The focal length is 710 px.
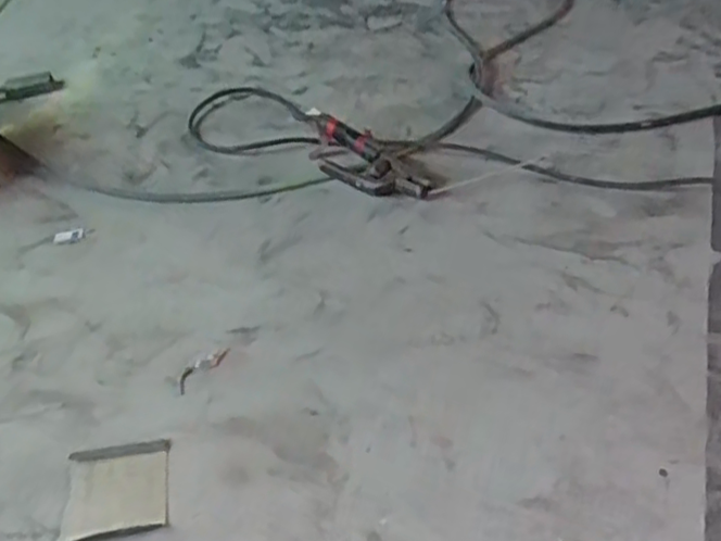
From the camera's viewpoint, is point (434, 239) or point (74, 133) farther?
point (74, 133)

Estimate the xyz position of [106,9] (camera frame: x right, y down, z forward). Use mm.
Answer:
(-610, -628, 1703)

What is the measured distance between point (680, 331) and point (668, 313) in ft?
0.108

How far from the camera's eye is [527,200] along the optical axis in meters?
1.109

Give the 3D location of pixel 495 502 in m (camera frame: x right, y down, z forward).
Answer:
(0.144, 0.248, 0.756)

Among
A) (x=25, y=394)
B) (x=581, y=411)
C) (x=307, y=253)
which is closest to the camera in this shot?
(x=581, y=411)

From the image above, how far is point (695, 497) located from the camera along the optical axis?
735mm

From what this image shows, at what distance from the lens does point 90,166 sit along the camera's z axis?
1206 millimetres

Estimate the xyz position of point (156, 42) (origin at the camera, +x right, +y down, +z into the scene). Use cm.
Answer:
(-46.8, -52.2, 162.6)

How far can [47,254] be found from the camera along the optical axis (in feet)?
3.646

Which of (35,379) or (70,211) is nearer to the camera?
(35,379)

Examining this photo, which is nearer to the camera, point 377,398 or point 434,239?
point 377,398

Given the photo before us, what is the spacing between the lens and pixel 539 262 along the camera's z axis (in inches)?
40.07

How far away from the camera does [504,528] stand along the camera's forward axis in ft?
2.413

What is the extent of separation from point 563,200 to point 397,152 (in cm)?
27.5

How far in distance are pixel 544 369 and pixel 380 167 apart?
1.434 feet

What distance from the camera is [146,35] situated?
66.16 inches

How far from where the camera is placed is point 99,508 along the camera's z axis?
788 mm

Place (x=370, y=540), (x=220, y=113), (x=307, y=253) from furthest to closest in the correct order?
1. (x=220, y=113)
2. (x=307, y=253)
3. (x=370, y=540)

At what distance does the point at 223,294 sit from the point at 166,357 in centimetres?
13.7

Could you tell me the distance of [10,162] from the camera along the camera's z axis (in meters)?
1.279

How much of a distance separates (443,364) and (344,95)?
2.105 feet

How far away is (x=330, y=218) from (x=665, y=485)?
0.586 metres
